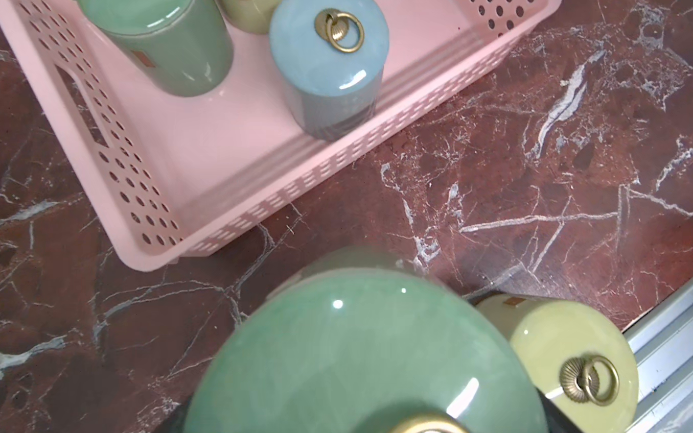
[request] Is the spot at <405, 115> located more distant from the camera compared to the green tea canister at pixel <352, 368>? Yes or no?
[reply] yes
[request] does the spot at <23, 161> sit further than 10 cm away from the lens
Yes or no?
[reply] yes
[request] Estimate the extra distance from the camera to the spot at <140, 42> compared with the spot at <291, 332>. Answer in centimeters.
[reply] 16.5 cm
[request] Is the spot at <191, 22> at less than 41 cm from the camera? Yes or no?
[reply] yes
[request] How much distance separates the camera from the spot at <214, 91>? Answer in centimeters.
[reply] 30.9 cm
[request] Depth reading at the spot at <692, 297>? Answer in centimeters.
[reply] 28.7 cm
